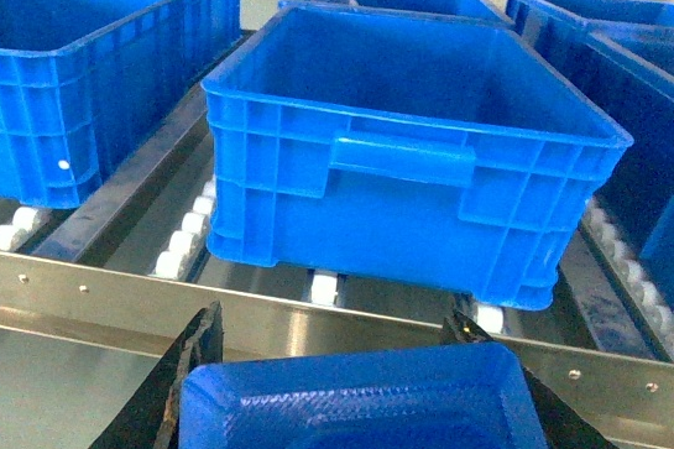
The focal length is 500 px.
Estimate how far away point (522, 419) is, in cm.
6.2
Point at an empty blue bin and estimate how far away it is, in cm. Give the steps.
Location: (408, 157)
Opposite edges: (208, 118), (603, 182)
Apparent size = sqrt((603 - 208)**2 + (182 - 118)**2) = 400 px
Physical size ~ 29.8 cm
Depth = focal length * physical size / apparent size = 500 * 29.8 / 400 = 37.2 cm
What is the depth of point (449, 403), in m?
0.06
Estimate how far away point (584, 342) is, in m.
0.40
